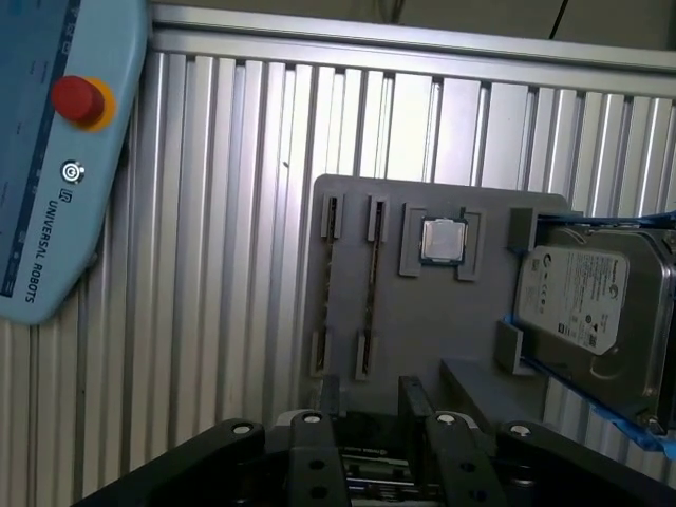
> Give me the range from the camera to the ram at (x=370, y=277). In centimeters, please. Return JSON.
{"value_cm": 33.8}
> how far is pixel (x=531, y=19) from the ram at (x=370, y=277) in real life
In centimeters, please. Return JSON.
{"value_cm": 25.0}
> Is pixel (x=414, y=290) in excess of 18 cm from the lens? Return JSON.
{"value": true}
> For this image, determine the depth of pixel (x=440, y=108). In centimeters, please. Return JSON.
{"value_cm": 33.5}
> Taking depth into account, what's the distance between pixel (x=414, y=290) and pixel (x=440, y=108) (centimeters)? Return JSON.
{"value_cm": 14.9}
